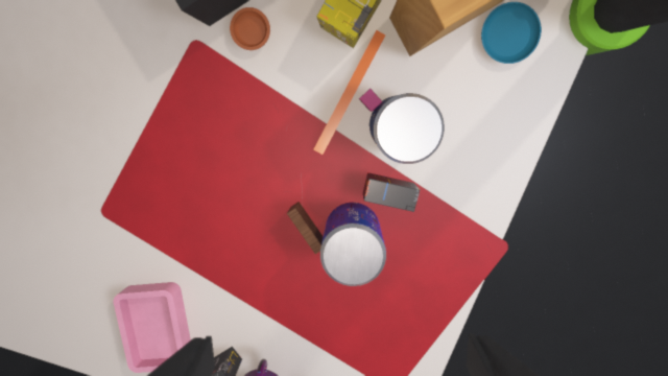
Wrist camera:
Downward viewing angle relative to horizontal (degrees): 78
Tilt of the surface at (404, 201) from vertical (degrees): 90
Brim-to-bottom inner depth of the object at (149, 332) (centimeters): 1.9
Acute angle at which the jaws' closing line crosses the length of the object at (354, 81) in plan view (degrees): 61
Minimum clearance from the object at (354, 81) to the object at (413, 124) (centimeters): 3.1
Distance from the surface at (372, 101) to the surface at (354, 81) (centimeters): 5.7
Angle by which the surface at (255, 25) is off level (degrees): 0
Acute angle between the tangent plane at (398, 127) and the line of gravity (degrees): 90
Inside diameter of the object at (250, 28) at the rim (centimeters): 4.2
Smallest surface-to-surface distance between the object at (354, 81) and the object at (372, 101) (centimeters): 0.7
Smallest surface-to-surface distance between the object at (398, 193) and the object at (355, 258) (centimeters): 1.4
